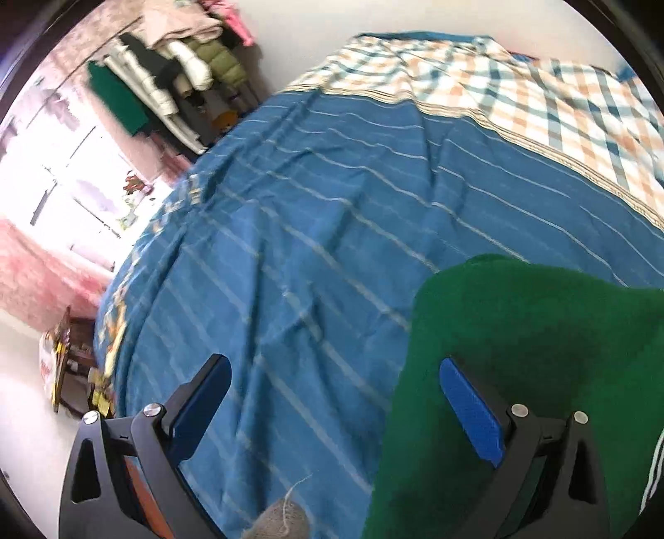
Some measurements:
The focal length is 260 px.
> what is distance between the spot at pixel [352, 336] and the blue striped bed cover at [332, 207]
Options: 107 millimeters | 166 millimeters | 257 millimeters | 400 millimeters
166 millimeters
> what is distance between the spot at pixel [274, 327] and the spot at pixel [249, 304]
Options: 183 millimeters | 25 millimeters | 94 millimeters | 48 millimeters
48 millimeters
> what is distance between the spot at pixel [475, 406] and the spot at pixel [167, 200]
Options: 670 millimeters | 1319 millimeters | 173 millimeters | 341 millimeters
670 millimeters
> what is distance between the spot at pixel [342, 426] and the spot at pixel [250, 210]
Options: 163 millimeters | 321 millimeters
321 millimeters
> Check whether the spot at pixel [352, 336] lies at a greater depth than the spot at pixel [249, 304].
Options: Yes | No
No
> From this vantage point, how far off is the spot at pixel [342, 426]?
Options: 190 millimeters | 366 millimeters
190 millimeters
